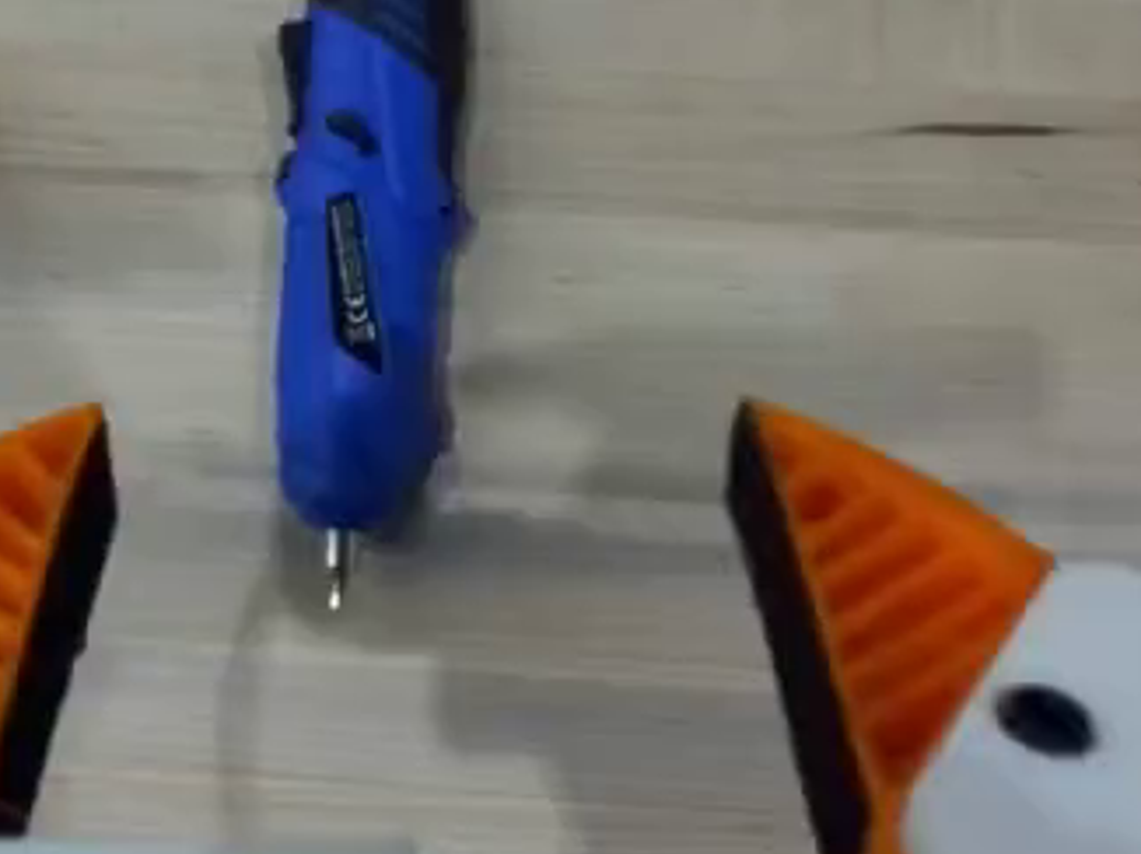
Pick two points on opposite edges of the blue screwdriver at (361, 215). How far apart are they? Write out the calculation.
Real span ≈ 5.3 cm
Edges: (280, 212), (462, 219)
Apparent span = √((462 − 280)² + (219 − 212)²) = 182 px
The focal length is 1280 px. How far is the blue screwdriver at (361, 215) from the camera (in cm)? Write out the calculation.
Distance from the camera = focal length × real span ÷ apparent span = 1280 × 5.3 ÷ 182 = 37.3 cm
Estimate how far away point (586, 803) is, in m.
0.397
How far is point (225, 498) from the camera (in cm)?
40.4
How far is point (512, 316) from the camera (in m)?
0.402
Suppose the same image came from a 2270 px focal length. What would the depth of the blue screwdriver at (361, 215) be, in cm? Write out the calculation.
Distance from the camera = focal length × real span ÷ apparent span = 2270 × 5.3 ÷ 182 = 66.1 cm
